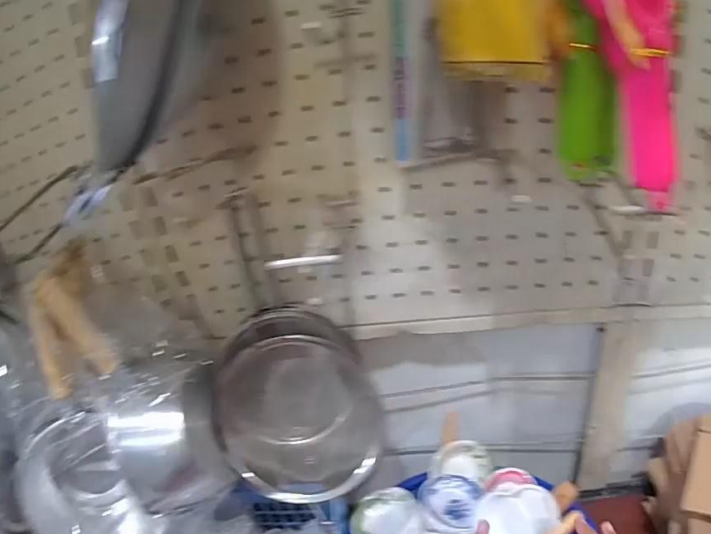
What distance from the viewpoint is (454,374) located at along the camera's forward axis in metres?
0.65

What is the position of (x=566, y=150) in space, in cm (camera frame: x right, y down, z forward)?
(14.4, -8.7, 33.6)

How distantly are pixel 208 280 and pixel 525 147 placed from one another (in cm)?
36.2

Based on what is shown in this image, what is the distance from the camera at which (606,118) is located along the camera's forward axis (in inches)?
12.02

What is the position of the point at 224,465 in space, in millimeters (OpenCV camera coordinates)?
(-151, 206, 515)

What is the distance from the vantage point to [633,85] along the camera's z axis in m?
0.26

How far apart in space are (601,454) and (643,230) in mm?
390

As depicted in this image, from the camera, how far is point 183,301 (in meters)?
0.57

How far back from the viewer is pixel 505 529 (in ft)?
1.57

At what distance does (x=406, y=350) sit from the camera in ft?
2.08

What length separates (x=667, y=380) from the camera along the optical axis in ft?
2.10

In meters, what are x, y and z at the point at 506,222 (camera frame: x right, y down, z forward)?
(0.147, -0.046, 0.488)

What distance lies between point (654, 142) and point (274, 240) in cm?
36.7

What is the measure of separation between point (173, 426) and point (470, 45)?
1.339ft

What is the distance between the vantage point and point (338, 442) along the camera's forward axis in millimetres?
516

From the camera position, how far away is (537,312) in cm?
53.8
